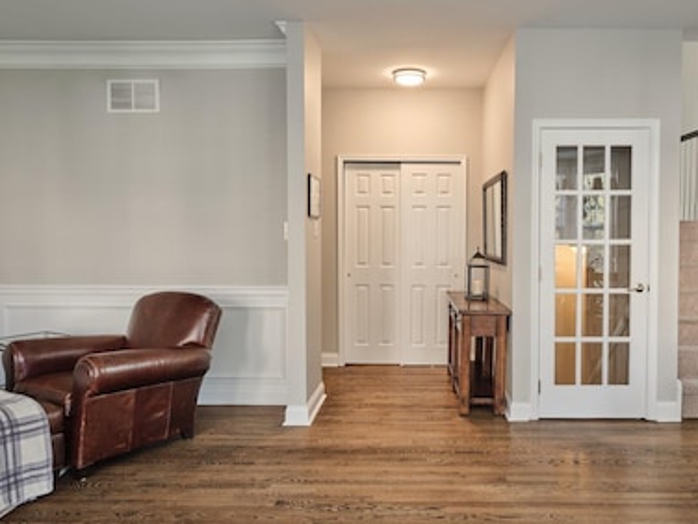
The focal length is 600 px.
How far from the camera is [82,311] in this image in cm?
488

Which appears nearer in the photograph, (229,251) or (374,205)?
(229,251)

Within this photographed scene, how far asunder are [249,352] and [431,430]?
159cm

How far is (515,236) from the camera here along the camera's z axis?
4.09 meters

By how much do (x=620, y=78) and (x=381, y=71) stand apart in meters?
2.04

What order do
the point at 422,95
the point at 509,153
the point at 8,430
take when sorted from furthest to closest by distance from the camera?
the point at 422,95
the point at 509,153
the point at 8,430

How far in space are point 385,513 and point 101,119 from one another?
3687mm

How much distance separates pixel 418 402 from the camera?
4.64 meters

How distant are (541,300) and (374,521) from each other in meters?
2.09

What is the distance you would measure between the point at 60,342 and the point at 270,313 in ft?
4.68

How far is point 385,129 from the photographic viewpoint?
19.5 feet

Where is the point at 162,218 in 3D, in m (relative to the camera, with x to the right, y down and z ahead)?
(-1.41, -0.33, 4.81)

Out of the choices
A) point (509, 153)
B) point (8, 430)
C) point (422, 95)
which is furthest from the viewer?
point (422, 95)

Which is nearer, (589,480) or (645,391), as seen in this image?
(589,480)

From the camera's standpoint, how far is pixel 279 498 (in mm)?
2914

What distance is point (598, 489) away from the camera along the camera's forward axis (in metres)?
2.86

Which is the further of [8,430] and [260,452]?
[260,452]

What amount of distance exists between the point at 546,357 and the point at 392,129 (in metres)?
2.85

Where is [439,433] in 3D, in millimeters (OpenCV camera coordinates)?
(594, 1123, 3855)

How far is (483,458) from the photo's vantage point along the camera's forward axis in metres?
3.38

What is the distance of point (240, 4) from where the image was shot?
384 centimetres

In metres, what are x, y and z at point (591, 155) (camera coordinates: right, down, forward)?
(1.68, -0.74, 4.04)

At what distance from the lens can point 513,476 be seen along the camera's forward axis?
307cm
